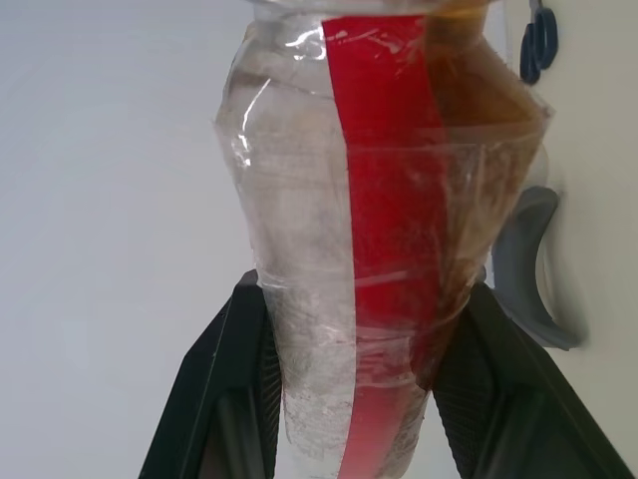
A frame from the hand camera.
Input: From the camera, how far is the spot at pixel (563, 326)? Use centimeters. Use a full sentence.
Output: Judging by eye, the spot at pixel (563, 326) is 41 cm from the camera.
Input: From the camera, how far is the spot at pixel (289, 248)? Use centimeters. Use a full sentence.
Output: Judging by eye, the spot at pixel (289, 248) is 6 cm from the camera.
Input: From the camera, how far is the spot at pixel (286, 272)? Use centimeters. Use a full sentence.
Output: Judging by eye, the spot at pixel (286, 272) is 6 cm from the camera.
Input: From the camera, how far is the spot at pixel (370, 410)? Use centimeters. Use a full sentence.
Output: Judging by eye, the spot at pixel (370, 410) is 7 cm from the camera.
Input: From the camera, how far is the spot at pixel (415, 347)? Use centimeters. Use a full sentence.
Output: Judging by eye, the spot at pixel (415, 347) is 7 cm from the camera.
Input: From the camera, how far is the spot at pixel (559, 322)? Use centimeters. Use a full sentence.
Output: Judging by eye, the spot at pixel (559, 322) is 41 cm from the camera.
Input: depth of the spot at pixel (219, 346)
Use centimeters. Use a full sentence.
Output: In this image, the depth of the spot at pixel (219, 346) is roughly 6 cm.
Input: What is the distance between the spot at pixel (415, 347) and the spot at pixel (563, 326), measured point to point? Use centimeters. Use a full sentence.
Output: distance from the spot at pixel (415, 347) to the spot at pixel (563, 326) is roughly 42 cm
